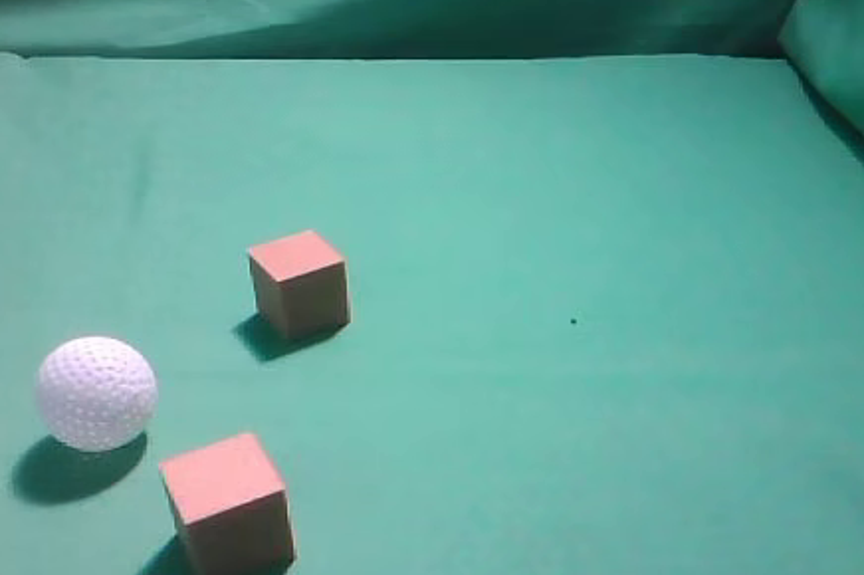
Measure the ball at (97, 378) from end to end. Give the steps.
Real size ≈ 4.0 cm
Endpoints: (97, 336), (97, 453)
Apparent size = 453 - 336 = 117 px
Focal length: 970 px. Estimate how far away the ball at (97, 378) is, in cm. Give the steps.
Distance = focal length × real size / apparent size = 970 × 4.0 / 117 = 33.2 cm
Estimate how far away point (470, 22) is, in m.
0.663
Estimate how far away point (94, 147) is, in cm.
55.5
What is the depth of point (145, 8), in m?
0.660
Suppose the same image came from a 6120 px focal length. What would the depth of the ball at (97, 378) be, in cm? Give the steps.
Distance = focal length × real size / apparent size = 6120 × 4.0 / 117 = 209.2 cm
